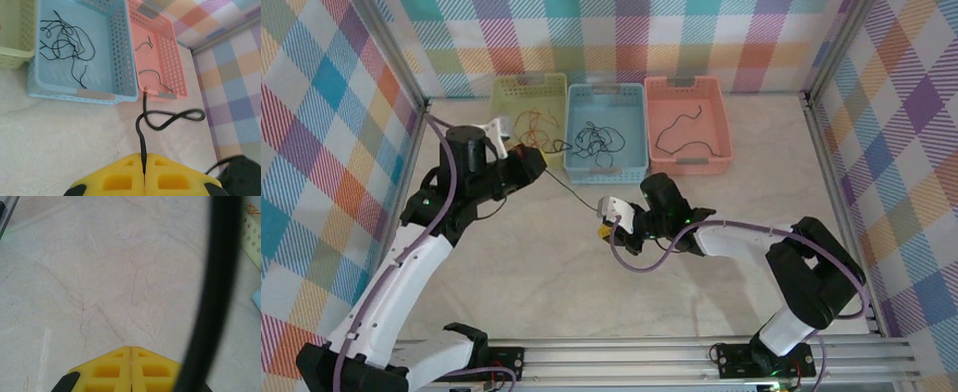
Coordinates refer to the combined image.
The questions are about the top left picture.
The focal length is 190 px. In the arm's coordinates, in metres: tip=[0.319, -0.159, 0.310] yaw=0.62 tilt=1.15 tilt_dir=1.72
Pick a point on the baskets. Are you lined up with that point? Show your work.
Baskets: pixel (79, 95)
Going straight down, the gripper lands at: (4, 185)
Offset right in the picture ≈ 0.051 m
Offset up in the picture ≈ 0.135 m
Picture right, in the arm's axes = (cos(yaw), sin(yaw)) = (cos(0.62), sin(0.62)) = (0.814, 0.581)
Picture up, in the arm's axes = (-sin(yaw), cos(yaw)) = (-0.581, 0.814)
Move = offset right × picture right + offset up × picture up = 0.051 × (0.814, 0.581) + 0.135 × (-0.581, 0.814) = (-0.037, 0.140) m
Target = tip + move = (0.319, -0.159) + (-0.037, 0.140) = (0.282, -0.019) m
Length of the move = √((-0.037)² + 0.140²) = 0.145 m
Lined up (within 0.02 m)? 0.145 ≥ 0.02, so no
